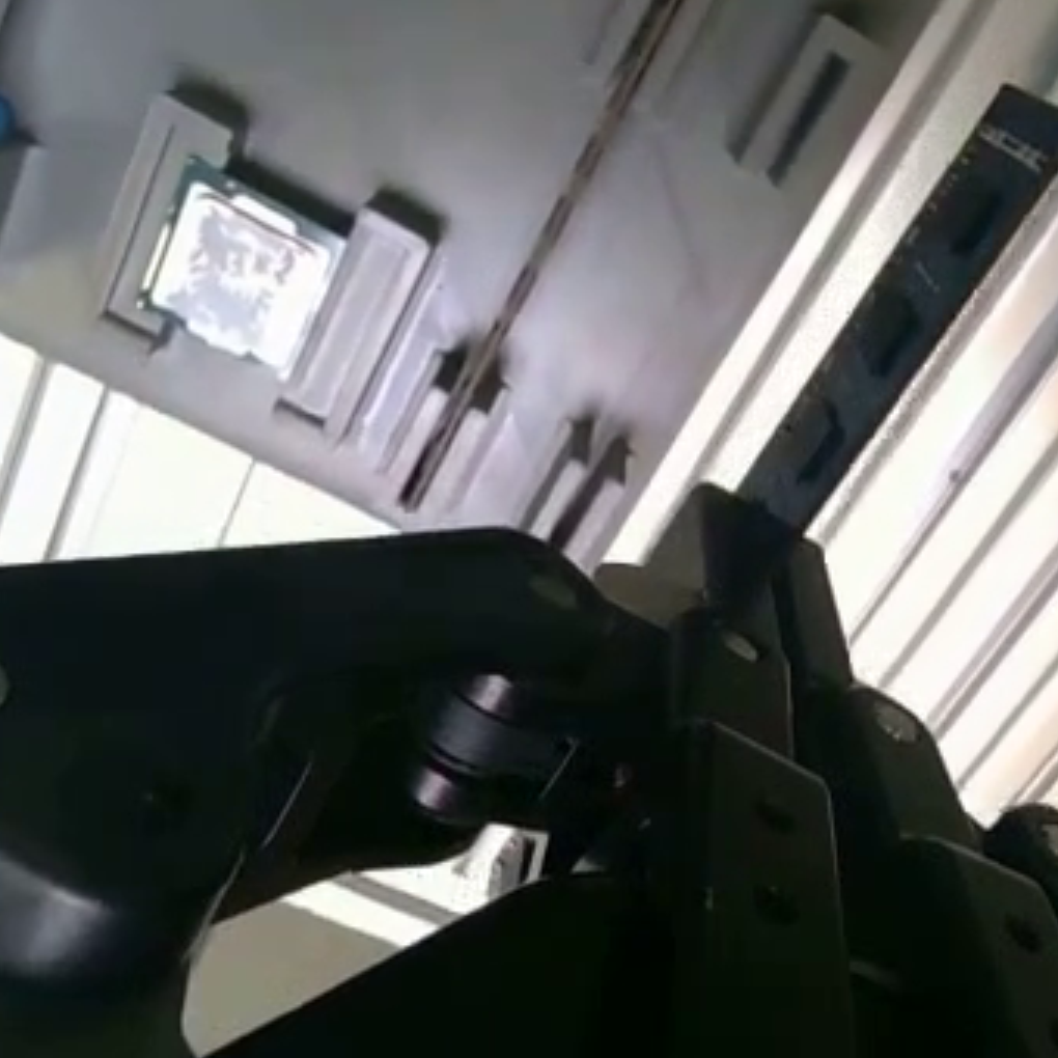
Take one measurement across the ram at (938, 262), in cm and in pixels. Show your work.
True size ≈ 5.5 cm
Edge pixels: (769, 508), (1048, 103)
Size in the image = √((1048 − 769)² + (508 − 103)²) = 492 px
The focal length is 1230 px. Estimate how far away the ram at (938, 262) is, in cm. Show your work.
Distance = focal length × true size ÷ size in the image = 1230 × 5.5 ÷ 492 = 13.8 cm
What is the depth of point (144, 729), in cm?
7.7
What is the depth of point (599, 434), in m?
0.31
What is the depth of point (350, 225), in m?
0.28
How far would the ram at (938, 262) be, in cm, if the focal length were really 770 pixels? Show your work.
Distance = focal length × true size ÷ size in the image = 770 × 5.5 ÷ 492 = 8.6 cm
